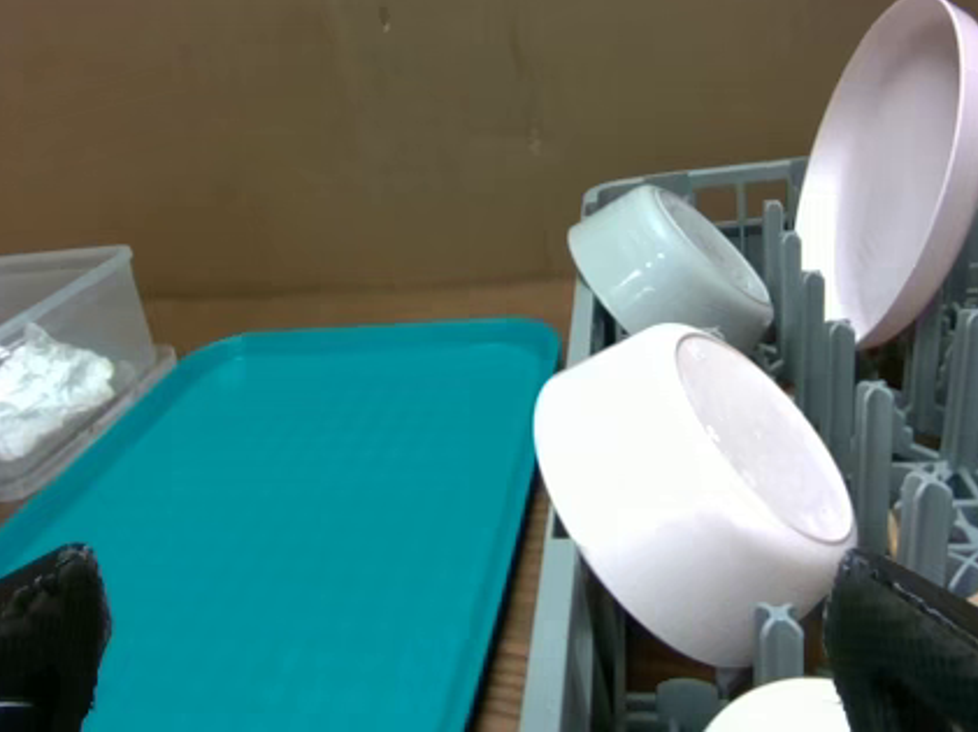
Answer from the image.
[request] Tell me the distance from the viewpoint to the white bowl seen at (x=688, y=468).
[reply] 21.8cm
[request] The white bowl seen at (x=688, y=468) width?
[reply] 10.0cm
